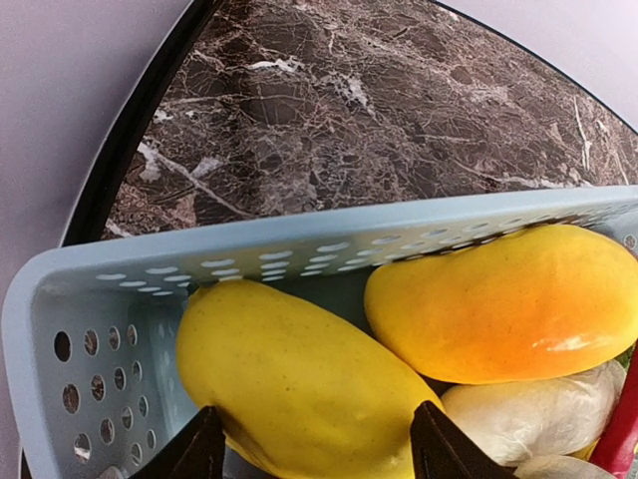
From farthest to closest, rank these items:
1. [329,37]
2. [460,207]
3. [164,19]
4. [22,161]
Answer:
[164,19] > [329,37] > [22,161] > [460,207]

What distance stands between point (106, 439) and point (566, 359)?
16.6 cm

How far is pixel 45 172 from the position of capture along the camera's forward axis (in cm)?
14.9

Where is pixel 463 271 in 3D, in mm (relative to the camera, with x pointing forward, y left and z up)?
(112, -54, -11)

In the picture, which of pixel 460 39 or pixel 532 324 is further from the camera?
pixel 460 39

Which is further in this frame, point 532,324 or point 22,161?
point 22,161

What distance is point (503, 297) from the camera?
103 millimetres

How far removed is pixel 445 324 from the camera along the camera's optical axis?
0.110 meters

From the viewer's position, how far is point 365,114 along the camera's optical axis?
0.580 feet

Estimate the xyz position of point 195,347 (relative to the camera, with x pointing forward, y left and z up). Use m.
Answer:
(0.101, 0.036, -0.034)

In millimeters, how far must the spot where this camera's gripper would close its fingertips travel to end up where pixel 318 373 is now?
15

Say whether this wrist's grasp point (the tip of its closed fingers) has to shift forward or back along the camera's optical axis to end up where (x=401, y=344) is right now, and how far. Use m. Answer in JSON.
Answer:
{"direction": "forward", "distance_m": 0.028}

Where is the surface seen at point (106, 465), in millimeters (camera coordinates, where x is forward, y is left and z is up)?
(86, 71, -77)

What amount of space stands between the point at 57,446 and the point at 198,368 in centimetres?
5.2

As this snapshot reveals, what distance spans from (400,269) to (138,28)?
22.3 centimetres

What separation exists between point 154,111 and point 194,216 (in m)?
0.068

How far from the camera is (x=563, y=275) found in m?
0.097

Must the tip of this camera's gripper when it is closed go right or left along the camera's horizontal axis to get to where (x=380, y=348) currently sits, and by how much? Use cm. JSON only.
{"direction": "right", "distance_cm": 2.1}

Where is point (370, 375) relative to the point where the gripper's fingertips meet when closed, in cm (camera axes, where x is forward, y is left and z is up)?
(0.7, -1.6, 1.2)

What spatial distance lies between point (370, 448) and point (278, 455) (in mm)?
28

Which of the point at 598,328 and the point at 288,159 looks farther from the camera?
the point at 288,159

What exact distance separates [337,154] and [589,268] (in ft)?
0.418

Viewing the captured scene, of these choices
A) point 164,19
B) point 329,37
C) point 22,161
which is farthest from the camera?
point 164,19

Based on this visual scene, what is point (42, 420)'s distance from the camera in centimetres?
6.3

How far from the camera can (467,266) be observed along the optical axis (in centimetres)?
11.2

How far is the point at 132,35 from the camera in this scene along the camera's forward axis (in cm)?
17.9

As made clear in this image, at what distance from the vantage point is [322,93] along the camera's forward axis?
176mm
